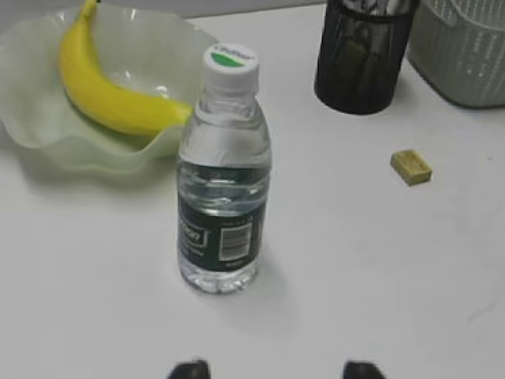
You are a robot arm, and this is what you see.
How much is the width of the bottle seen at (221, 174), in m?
I'd estimate 0.056 meters.
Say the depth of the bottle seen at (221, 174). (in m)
I'd say 0.390 meters.
